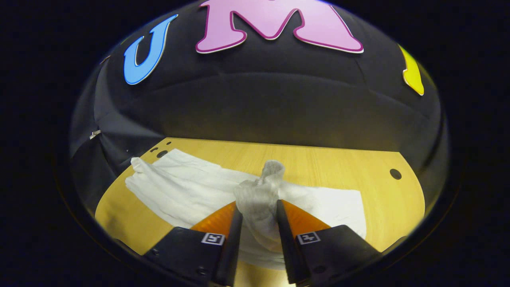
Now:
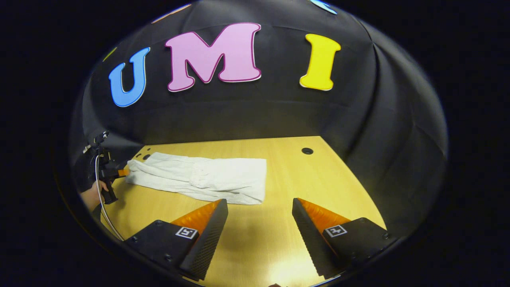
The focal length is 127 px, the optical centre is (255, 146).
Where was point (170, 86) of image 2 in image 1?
[201, 45]
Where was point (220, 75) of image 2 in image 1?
[298, 32]
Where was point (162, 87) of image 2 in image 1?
[188, 49]
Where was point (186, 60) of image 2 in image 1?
[233, 12]
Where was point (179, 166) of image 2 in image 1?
[202, 182]
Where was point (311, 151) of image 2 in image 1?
[399, 175]
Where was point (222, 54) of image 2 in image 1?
[296, 9]
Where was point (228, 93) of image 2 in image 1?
[310, 63]
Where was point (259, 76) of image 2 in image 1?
[361, 50]
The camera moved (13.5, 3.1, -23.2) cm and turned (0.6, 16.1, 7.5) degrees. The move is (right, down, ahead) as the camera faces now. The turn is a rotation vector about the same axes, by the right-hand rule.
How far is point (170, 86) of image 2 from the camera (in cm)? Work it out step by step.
Same point in image 1: (201, 45)
Lens distortion: too large to triangulate
Depth ≈ 37.3 cm
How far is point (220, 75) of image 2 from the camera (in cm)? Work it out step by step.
Same point in image 1: (298, 32)
Lens distortion: too large to triangulate
Depth ≈ 38.7 cm
